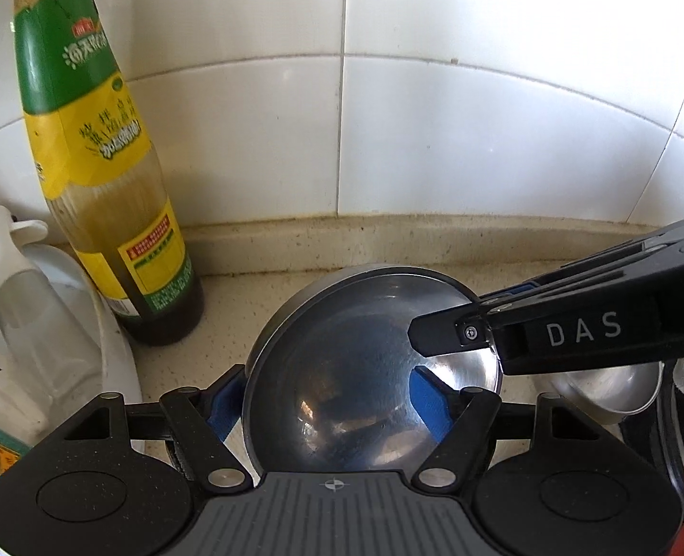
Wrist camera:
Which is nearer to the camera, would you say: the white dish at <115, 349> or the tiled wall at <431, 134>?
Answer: the white dish
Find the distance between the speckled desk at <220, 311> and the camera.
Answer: 10.3 in
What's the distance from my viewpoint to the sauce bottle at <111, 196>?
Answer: 5.6 in
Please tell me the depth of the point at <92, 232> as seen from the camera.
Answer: 5.8 in
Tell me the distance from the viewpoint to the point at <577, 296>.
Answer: 2.9 in
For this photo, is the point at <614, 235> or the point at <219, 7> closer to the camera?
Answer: the point at <219, 7>
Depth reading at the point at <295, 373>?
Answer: 5.2 in
